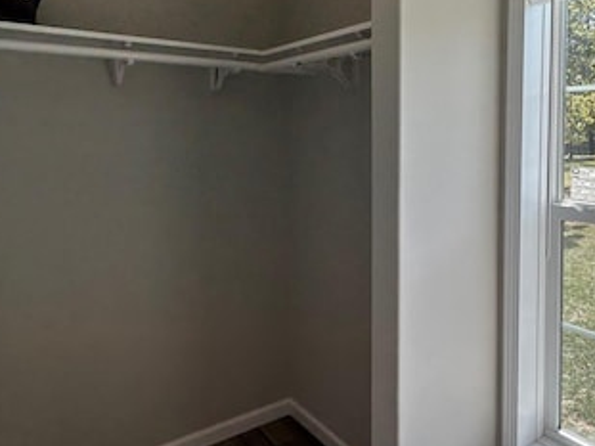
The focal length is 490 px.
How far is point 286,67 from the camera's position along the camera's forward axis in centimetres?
205

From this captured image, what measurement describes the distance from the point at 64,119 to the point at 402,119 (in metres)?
1.47

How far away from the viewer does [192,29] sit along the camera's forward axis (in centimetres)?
228

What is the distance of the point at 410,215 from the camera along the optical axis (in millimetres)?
1267

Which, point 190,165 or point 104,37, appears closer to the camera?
point 104,37

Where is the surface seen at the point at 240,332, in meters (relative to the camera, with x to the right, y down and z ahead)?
(-0.24, 0.51, 2.60)

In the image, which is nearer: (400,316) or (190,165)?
(400,316)

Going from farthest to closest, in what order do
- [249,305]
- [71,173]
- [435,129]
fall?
[249,305], [71,173], [435,129]

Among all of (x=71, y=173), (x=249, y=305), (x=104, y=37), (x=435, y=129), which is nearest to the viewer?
(x=435, y=129)

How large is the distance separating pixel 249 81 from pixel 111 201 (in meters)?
0.80

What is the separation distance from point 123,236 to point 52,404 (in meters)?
0.69

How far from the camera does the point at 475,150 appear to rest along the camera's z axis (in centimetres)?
136

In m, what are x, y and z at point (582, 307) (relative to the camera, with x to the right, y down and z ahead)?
(0.87, 0.26, 1.37)

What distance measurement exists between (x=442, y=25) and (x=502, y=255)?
729 mm

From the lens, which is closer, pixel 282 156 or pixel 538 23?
pixel 538 23

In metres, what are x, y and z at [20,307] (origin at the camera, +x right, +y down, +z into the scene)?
(-0.99, 0.28, 2.16)

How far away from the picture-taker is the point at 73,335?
2.27m

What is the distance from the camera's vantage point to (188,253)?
2413 mm

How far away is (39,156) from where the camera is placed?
2086 mm

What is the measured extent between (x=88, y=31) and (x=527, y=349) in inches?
76.7

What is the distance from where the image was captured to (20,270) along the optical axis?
2.13 metres

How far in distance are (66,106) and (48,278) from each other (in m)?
0.67

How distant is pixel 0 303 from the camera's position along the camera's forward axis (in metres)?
2.12
